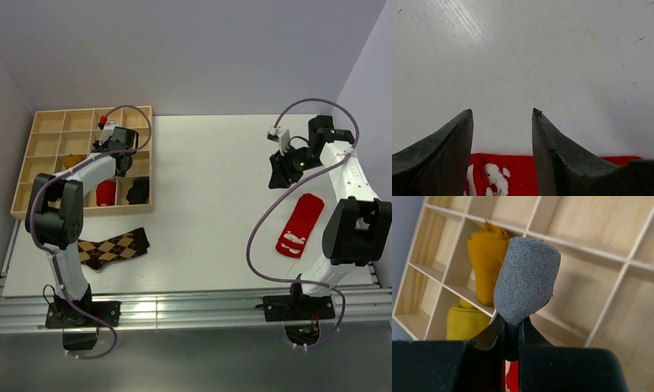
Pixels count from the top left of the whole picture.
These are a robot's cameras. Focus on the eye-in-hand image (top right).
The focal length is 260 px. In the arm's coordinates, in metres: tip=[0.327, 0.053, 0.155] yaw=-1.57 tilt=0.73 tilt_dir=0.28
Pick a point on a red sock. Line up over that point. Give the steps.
Red sock: pixel (499, 188)
Where the gripper would land: (539, 77)
Gap right in the picture ~ -0.046 m
Gap up in the picture ~ -0.137 m
Picture right, in the arm's axes = (cos(yaw), sin(yaw)) = (cos(-1.57), sin(-1.57)) = (0.001, -1.000)
Picture up, in the arm's axes = (-sin(yaw), cos(yaw)) = (1.000, 0.001)
Move = gap right * picture right + gap up * picture up = -0.046 * (0.001, -1.000) + (-0.137) * (1.000, 0.001) = (-0.137, 0.046) m
Target = tip + move = (0.327, 0.053) + (-0.137, 0.046) = (0.190, 0.099) m
Length of the move = sqrt((-0.137)**2 + 0.046**2) = 0.145 m
Lined up to begin with (within 0.02 m)? 0.145 >= 0.02, so no
